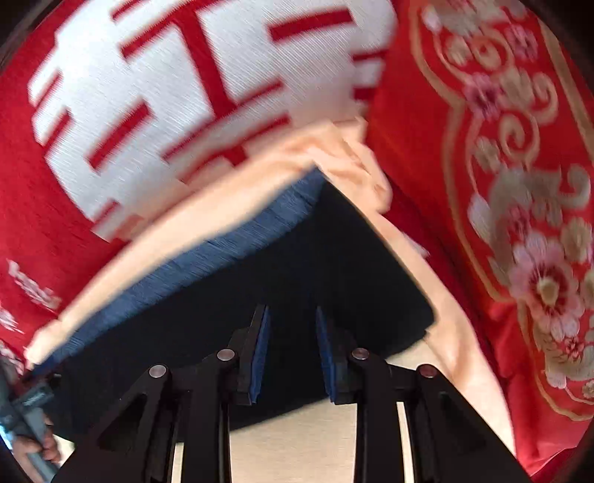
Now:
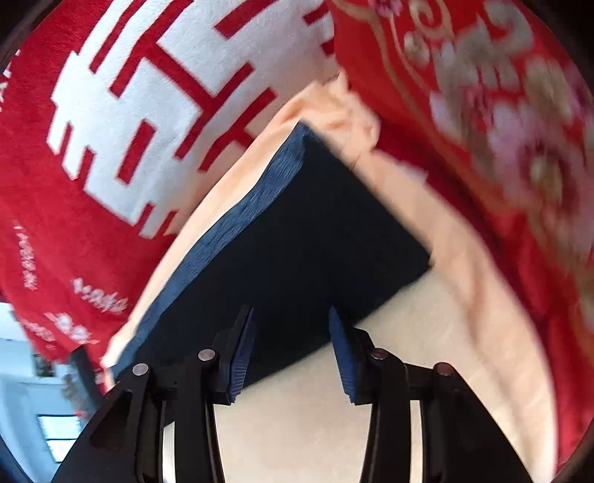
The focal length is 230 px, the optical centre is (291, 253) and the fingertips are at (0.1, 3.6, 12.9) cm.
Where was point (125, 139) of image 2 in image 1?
[114, 116]
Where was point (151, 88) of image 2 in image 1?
[169, 66]
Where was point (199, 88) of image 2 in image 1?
[220, 86]
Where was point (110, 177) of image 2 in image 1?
[81, 156]
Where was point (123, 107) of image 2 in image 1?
[128, 76]
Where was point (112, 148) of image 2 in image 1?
[96, 120]
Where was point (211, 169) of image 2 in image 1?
[192, 181]
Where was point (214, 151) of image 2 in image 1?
[204, 163]
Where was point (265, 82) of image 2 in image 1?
[285, 105]
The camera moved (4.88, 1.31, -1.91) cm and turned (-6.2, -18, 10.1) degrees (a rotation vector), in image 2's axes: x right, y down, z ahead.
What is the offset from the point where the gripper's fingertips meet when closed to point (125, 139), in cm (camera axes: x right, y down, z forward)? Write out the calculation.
Match in image 1: (114, 116)
Lens distortion: large, but it mostly cancels out here
Without the rotation = (114, 116) rotated by (6.2, 18, -10.1) degrees = (183, 133)
Shift in x = 183 - 125 = 58 px
Pixels from centre = 183 - 291 = -108 px
Depth = (focal length * move right - pixels from centre * move ahead) / shift = (230 * 4.88 - (-108) * (-1.91)) / 58 = (1122.4 - 206.28) / 58 = 916.12 / 58 = 15.8 cm
Right of the camera ≈ -16.1 cm
Down from the camera ≈ -11.0 cm
Offset = (right, down, depth) - fingertips = (-16.1, -11.0, 15.8) - (0.1, 3.6, 12.9) = (-16.2, -14.6, 2.9) cm
Is that point where the fingertips would close? no
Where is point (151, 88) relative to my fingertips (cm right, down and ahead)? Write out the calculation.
Match in image 1: (169, 66)
Lens distortion: too large to triangulate
Depth ≈ 14.0 cm
Right of the camera ≈ -12.9 cm
Down from the camera ≈ -15.2 cm
Offset = (right, down, depth) - fingertips = (-12.9, -15.2, 14.0) - (0.1, 3.6, 12.9) = (-13.0, -18.8, 1.1) cm
Is that point where the fingertips would close? no
